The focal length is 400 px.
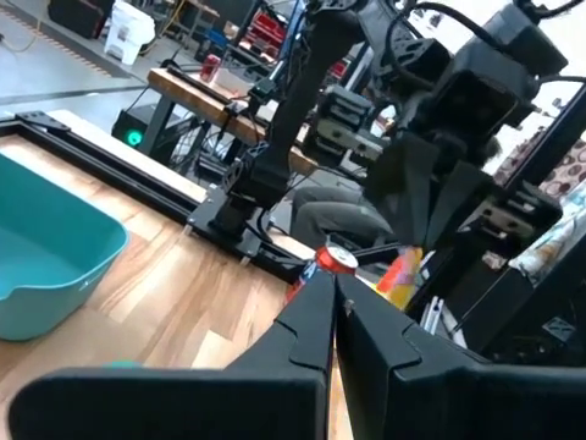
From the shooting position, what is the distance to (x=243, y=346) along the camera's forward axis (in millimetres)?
495

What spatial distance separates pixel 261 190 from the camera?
630 mm

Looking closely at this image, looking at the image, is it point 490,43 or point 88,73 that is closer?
point 490,43

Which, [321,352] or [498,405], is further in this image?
[321,352]

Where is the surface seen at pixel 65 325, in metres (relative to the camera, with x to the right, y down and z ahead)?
(-0.223, 0.104, 0.388)

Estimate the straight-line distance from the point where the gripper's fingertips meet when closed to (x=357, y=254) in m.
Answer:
0.561

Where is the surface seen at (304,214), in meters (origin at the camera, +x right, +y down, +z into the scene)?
(0.070, -0.032, 2.342)

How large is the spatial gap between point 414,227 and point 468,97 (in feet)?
0.337

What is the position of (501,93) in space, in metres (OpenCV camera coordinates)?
(0.135, -0.082, 0.253)

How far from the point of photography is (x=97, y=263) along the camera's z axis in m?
0.433

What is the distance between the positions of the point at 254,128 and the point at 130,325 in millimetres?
1354

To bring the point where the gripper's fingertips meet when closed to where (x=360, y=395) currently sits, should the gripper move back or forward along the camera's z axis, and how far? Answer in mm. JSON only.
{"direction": "back", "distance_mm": 32}

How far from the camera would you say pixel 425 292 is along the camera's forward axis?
68.2cm

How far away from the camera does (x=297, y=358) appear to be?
61 millimetres

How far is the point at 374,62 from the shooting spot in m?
0.411

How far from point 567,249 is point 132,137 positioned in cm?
256.3

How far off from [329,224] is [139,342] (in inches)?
74.28

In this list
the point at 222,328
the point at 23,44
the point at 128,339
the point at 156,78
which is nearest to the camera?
the point at 128,339

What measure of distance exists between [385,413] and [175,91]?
5.734ft

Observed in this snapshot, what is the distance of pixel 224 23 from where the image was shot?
16.052ft

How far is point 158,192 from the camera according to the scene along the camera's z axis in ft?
2.310

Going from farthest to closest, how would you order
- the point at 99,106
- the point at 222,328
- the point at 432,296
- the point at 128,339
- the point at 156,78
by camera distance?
the point at 99,106, the point at 156,78, the point at 432,296, the point at 222,328, the point at 128,339

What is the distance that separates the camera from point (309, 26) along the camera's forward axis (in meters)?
0.571

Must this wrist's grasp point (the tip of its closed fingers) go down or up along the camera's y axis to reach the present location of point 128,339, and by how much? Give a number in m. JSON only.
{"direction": "down", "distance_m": 0.105}

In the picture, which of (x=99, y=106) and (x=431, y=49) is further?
(x=99, y=106)

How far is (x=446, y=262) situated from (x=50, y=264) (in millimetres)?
571

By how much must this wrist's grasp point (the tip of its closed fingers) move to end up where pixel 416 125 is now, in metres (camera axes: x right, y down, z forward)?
(0.077, -0.088, 0.174)
